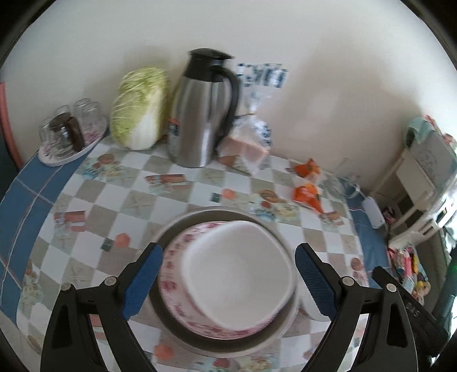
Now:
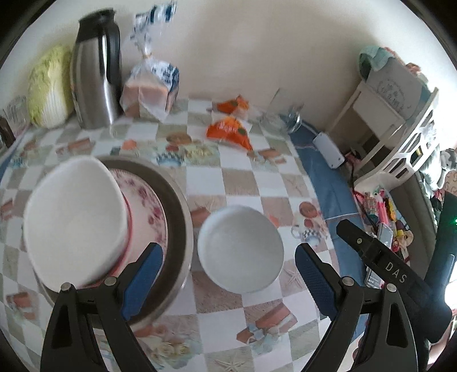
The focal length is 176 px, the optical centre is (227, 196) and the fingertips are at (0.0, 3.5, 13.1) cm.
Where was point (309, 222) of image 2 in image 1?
[355, 274]
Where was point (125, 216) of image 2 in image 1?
[290, 278]
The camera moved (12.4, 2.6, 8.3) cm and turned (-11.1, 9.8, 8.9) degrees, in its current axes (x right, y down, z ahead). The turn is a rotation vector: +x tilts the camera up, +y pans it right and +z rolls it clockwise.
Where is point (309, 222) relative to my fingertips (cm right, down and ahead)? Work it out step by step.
In image 1: (355, 274)
Lens distortion: too large to triangulate
Depth ≈ 32.7 cm
Right of the camera ≈ 16.6 cm
Down from the camera ≈ 5.3 cm
From the fingertips = (right, down, depth) - fingertips = (16.6, 5.3, 32.7) - (0.0, 3.5, 13.1) = (16.6, 1.8, 19.6) cm
Between the fingers? no
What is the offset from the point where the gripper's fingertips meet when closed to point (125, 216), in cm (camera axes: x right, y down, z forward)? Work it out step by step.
In image 1: (290, 278)
Lens distortion: too large to triangulate
Depth ≈ 11.1 cm
Right of the camera ≈ -7.4 cm
Down from the camera ≈ 1.4 cm
From the fingertips = (right, down, depth) - fingertips = (-7.4, 1.4, 11.1) - (0.0, 3.5, 13.1) = (-7.4, -2.1, -2.0) cm
Between the fingers? no
